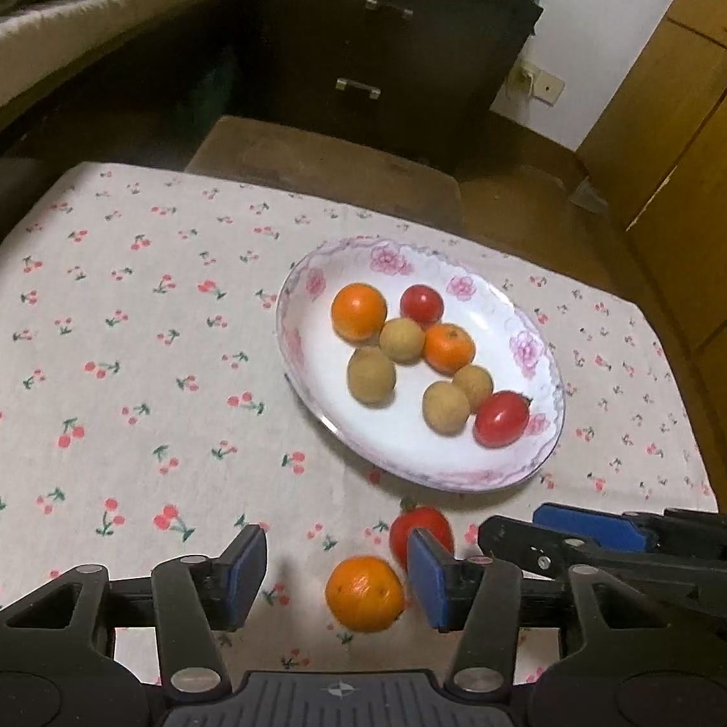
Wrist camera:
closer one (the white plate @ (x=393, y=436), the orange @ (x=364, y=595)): the orange
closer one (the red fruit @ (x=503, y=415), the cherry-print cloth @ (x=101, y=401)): the cherry-print cloth
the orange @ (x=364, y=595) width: 32 mm
